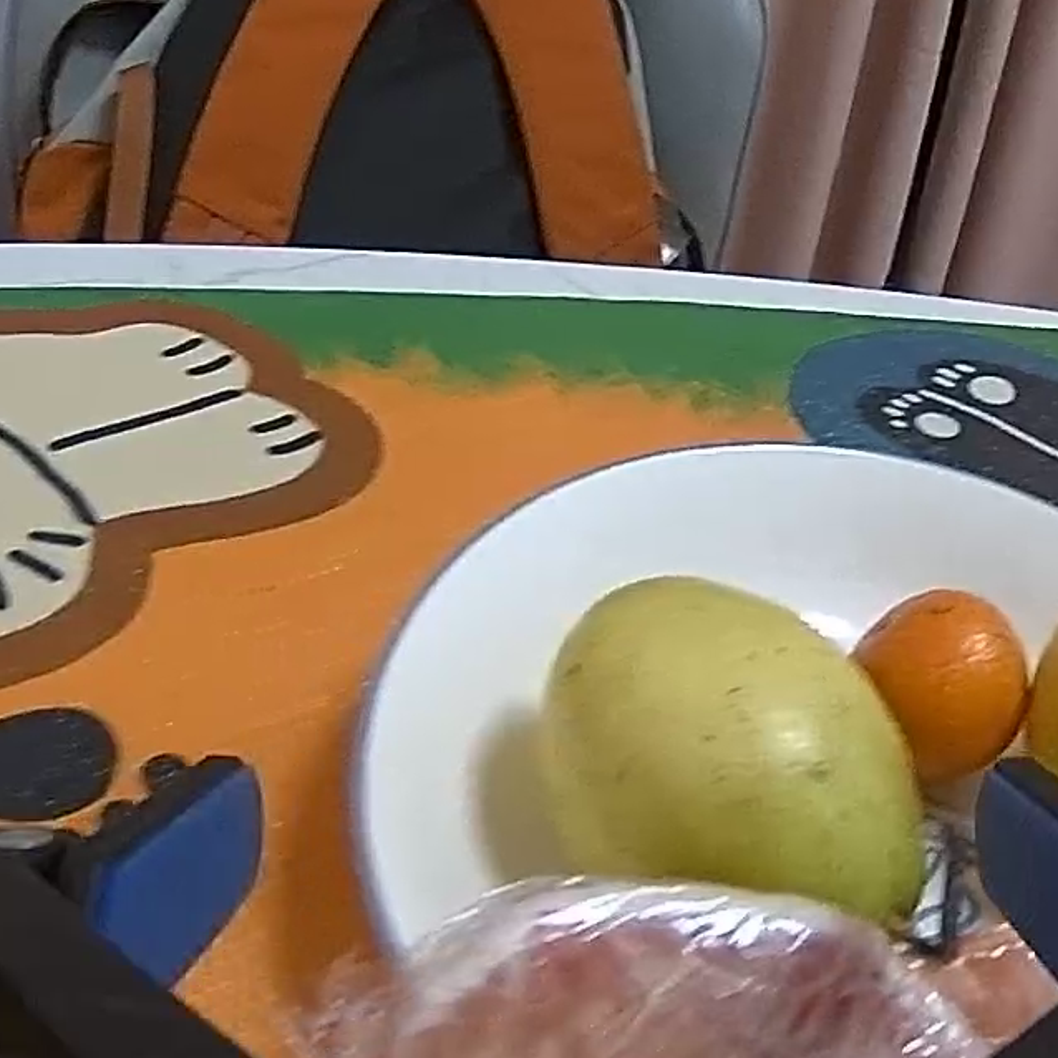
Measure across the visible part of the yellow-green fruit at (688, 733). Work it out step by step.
Physical size ~ 6.4 cm
Opposite edges: (544, 709), (910, 770)
Size in pixels = sqrt((910 - 544)**2 + (770 - 709)**2) = 371 px
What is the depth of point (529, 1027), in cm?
15.4
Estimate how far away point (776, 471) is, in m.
0.294
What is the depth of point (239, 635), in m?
0.279
